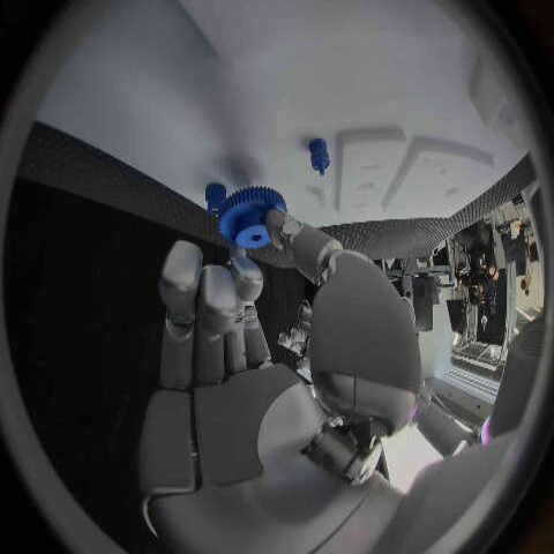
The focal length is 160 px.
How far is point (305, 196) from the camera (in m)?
0.170
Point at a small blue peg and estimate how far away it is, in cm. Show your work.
Location: (317, 154)
Endpoints: (316, 139), (323, 174)
Size in pixels = √((323 − 316)² + (174 − 139)²) = 36 px
Real size ≈ 2.3 cm
Depth = focal length × real size ÷ size in pixels = 160 × 2.3 ÷ 36 = 10.2 cm
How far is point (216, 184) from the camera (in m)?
0.138
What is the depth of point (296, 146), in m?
0.102
